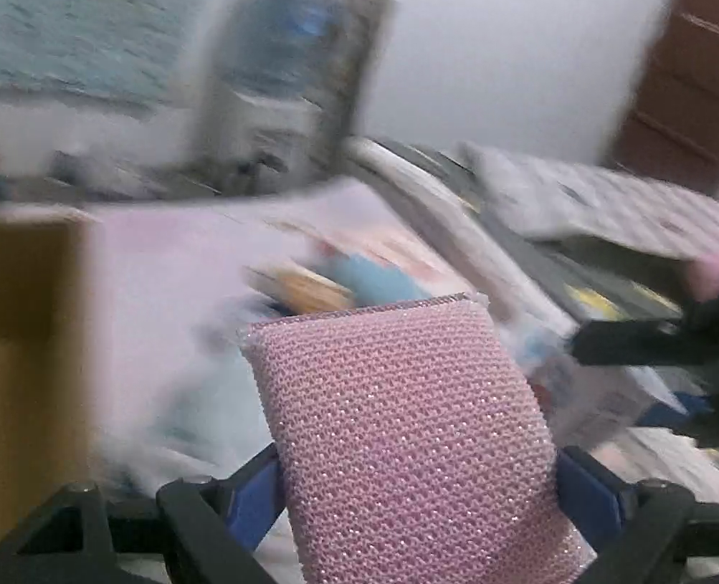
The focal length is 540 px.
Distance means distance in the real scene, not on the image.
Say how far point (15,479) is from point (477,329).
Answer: I'd say 32cm.
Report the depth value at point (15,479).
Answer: Around 29cm.
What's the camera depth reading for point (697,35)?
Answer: 225cm from the camera.
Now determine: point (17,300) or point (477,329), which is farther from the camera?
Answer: I'd go with point (17,300).
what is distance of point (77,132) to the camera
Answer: Point (77,132) sits about 162cm away.
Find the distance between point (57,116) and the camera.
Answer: 155cm, roughly.
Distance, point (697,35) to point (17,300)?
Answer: Approximately 314cm.
